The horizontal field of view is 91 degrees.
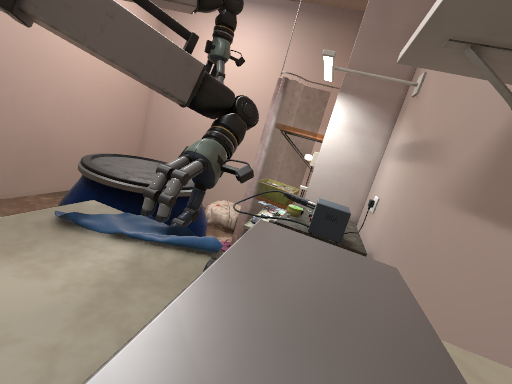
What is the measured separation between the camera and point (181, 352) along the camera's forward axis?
8.5 cm

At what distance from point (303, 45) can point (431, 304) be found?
2.817m

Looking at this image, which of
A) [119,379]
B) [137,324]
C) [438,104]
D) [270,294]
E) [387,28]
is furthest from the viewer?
[387,28]

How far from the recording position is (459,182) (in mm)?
603

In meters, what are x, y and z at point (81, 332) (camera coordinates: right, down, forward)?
(-0.118, 0.095, 0.171)

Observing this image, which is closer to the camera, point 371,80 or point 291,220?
point 291,220

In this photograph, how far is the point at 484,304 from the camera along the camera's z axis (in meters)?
0.411

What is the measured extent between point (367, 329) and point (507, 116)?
63.3 centimetres

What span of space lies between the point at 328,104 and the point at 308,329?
9.486 feet

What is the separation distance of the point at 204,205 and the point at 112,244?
3054 millimetres

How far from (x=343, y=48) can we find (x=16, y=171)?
3.240 meters

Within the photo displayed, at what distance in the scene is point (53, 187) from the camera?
248.3 cm

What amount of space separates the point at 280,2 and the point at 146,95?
6.313ft

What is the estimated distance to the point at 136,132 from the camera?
3288mm

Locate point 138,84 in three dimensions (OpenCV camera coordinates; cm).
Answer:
(-142.7, -130.6, 307.2)

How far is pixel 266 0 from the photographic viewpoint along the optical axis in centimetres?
274.5

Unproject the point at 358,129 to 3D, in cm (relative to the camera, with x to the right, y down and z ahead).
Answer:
(62.9, -38.4, 155.2)

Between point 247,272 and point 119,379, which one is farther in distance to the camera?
point 247,272

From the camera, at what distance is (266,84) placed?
2.866 meters

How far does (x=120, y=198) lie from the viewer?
30.46 inches

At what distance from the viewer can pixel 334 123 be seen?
62.41 inches

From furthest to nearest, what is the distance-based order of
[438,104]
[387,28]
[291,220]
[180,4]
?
[387,28]
[291,220]
[438,104]
[180,4]

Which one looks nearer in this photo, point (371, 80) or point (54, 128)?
point (371, 80)
